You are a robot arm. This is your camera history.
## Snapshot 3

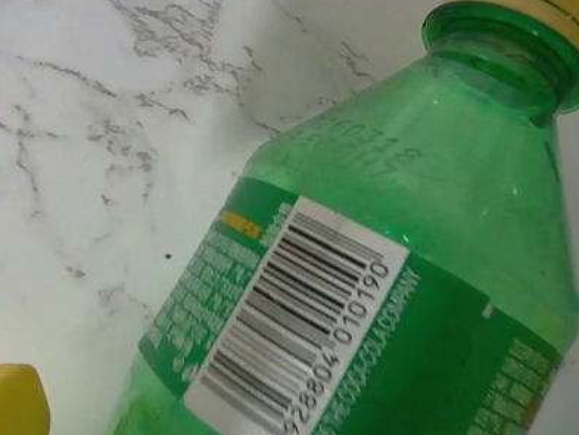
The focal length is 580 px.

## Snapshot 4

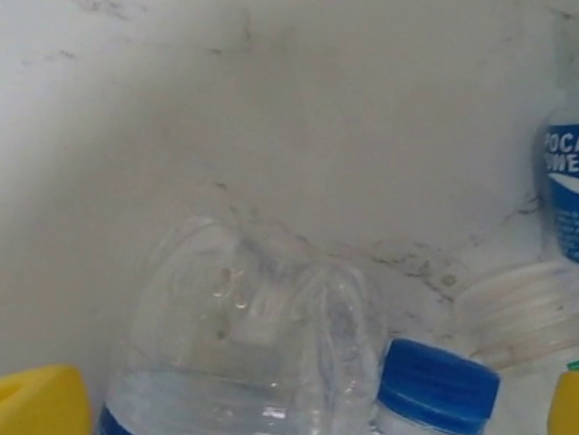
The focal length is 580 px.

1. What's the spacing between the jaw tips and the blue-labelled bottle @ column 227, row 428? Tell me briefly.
Looks like 1.5 inches.
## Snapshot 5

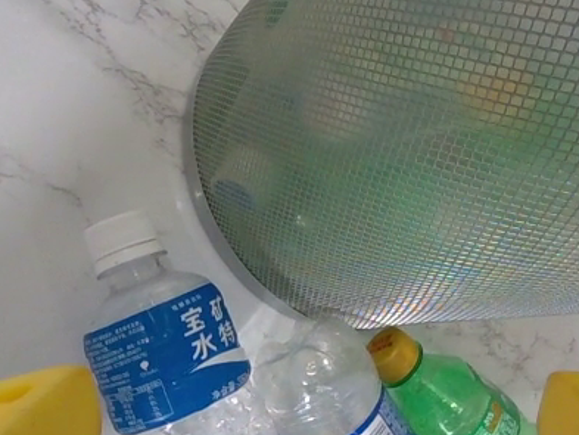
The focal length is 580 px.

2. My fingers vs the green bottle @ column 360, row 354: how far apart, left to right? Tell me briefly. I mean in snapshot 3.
Best guess: 0.2 inches right.
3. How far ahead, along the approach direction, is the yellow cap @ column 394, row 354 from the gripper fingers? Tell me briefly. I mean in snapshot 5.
Approximately 7.0 inches.
